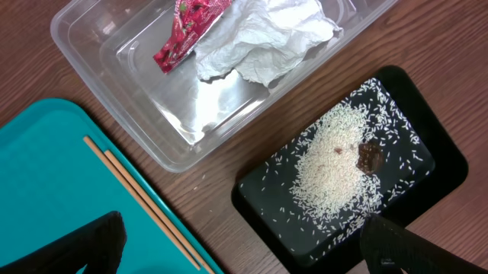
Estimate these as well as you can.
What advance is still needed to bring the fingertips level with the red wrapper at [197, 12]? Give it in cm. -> Roughly 24.6 cm.
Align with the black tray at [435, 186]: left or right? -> Going by the photo, right.
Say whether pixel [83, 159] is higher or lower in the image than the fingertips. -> In the image, pixel [83, 159] appears higher than the fingertips.
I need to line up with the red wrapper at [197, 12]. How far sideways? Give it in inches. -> From here, 2.1 in to the left.
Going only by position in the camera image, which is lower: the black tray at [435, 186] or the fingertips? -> The fingertips are lower in the camera image.
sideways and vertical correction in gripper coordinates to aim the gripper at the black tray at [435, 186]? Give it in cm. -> Move the gripper 27.1 cm to the right and 13.7 cm down.
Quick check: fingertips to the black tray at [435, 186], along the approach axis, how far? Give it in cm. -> Roughly 21.5 cm ahead of the tips.
